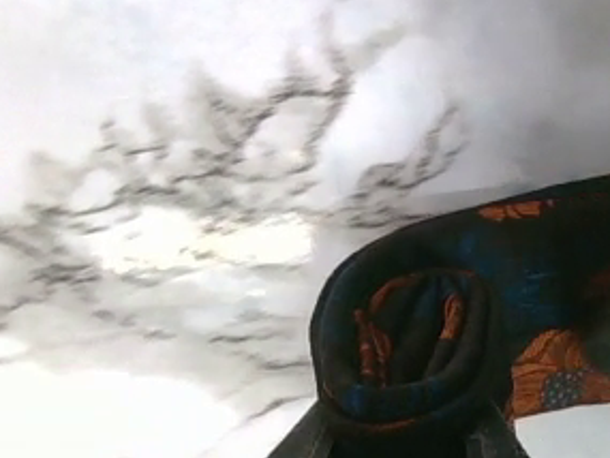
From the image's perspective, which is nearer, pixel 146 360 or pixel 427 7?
pixel 427 7

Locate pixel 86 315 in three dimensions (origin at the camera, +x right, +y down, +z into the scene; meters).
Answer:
(-0.052, 0.022, 0.213)

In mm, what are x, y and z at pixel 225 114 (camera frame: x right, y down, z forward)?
(-16, -25, 192)

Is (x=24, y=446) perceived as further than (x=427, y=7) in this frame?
Yes

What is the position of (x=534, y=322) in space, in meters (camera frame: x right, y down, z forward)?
(0.053, 0.022, 0.189)

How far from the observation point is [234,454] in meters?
0.220

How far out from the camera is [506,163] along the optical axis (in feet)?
0.612

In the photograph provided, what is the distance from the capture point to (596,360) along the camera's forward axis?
180 mm

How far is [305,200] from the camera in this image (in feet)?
0.643

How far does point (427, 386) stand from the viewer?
0.128 metres

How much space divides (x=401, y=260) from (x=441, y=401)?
4.9 centimetres

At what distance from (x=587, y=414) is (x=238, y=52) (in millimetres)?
121

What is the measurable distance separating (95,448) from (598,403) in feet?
0.429

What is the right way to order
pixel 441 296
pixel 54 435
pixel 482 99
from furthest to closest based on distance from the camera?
pixel 54 435 → pixel 482 99 → pixel 441 296

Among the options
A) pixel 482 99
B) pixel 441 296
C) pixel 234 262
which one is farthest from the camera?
pixel 234 262

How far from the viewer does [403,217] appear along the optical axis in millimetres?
195

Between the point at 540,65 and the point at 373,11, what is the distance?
0.037 meters

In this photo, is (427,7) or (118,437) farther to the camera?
(118,437)

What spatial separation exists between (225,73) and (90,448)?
105 mm

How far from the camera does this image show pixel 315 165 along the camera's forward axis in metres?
0.193

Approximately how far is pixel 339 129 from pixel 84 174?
2.32 inches

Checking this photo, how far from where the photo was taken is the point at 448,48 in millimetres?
181

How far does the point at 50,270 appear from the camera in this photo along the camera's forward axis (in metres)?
0.210
